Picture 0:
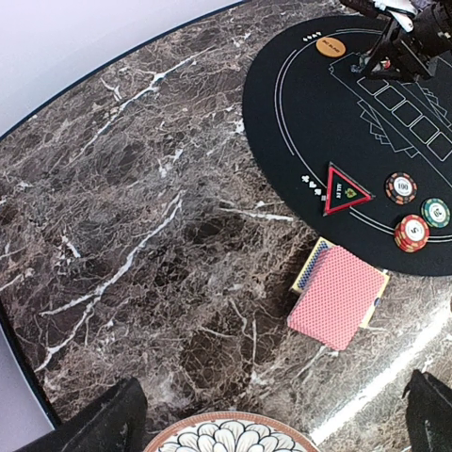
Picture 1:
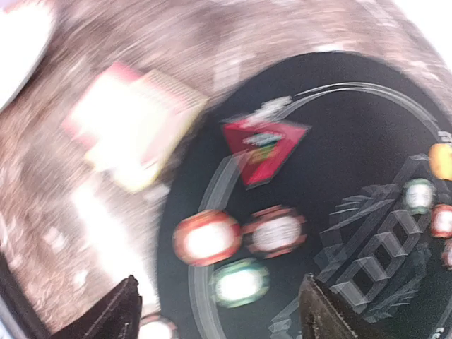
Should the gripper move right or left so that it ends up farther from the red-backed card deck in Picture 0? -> left
